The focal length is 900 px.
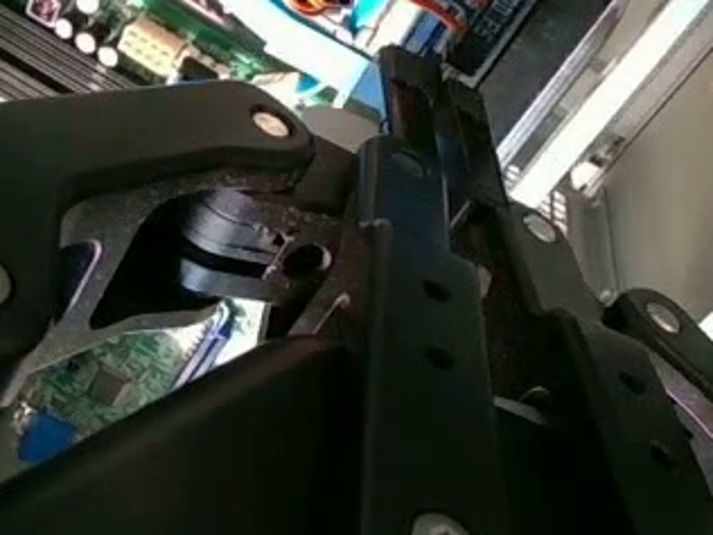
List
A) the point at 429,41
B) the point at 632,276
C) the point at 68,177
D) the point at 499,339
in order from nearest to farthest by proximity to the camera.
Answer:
1. the point at 68,177
2. the point at 499,339
3. the point at 429,41
4. the point at 632,276

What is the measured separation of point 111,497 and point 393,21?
0.118 m

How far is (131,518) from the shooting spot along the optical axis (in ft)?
0.219

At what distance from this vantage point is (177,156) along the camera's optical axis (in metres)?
0.097

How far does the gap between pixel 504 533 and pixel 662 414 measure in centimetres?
3.0

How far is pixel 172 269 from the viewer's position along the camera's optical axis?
0.112 m

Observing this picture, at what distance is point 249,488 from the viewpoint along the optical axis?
2.89 inches

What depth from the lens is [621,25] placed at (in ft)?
0.511

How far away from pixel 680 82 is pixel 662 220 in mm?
67

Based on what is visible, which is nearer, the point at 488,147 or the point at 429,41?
the point at 488,147

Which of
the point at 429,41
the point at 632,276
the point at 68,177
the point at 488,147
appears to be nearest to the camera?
the point at 68,177

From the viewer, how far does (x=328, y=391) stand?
86mm

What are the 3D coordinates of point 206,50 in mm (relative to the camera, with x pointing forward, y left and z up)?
(316, 54, 78)

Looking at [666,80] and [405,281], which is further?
[666,80]

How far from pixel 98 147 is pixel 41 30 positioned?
0.823ft

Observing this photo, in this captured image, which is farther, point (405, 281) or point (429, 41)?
point (429, 41)

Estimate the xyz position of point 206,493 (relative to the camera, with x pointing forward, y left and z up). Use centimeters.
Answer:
(7.1, 1.2, -1.7)

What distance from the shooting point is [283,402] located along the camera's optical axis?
0.083 meters

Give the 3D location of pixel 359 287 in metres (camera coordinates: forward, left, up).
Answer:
(0.096, 0.000, -0.002)

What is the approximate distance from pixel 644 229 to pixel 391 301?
20.3cm

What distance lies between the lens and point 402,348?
3.32 inches

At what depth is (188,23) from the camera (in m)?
0.315

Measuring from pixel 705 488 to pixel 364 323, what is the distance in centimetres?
3.6
